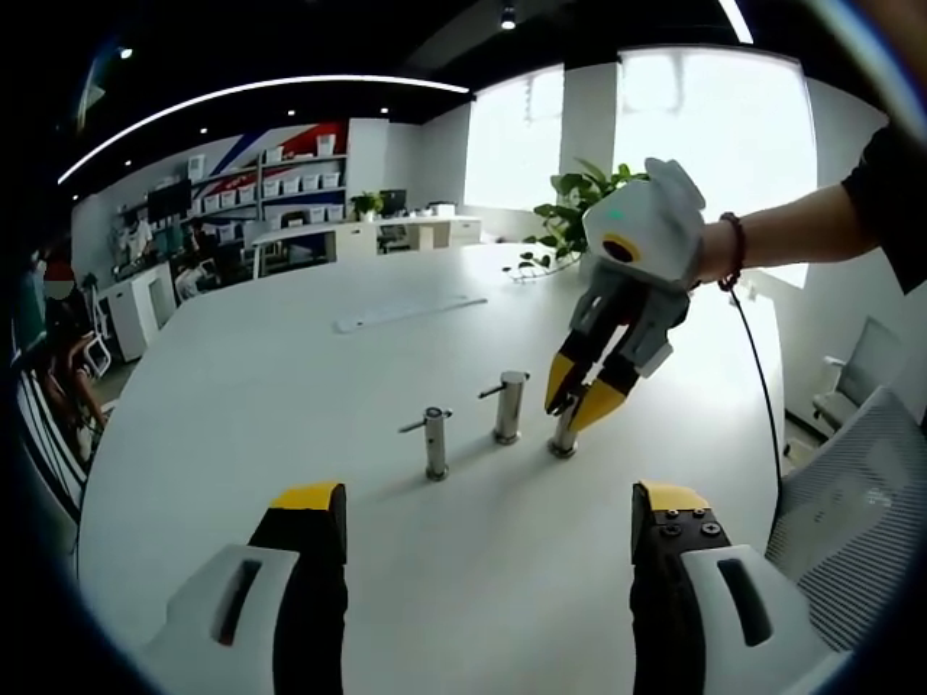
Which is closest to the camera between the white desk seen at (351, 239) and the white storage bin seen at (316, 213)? the white desk
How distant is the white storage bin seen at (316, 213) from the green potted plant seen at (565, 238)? 483.1 cm
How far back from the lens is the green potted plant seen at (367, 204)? 289.8 cm
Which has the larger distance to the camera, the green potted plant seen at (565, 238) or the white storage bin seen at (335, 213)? the white storage bin
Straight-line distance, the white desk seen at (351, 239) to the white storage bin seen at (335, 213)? 245.3 cm
